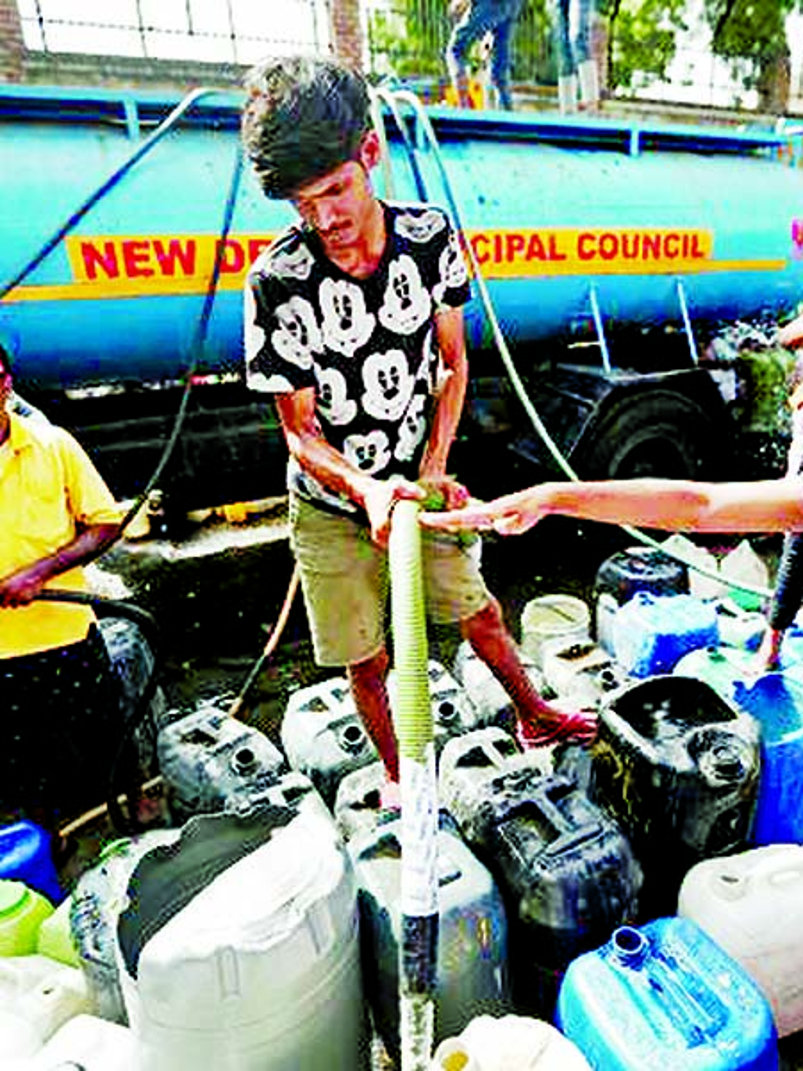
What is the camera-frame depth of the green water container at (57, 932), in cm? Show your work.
Edge pixels: (66, 898), (74, 967)
Real size across the line of sight: about 17.0 cm
Apparent size = sqrt((74 - 66)^2 + (967 - 898)^2) = 69 px
Focal length: about 800 px
Depth = focal length * real size / apparent size = 800 * 17.0 / 69 = 197.1 cm
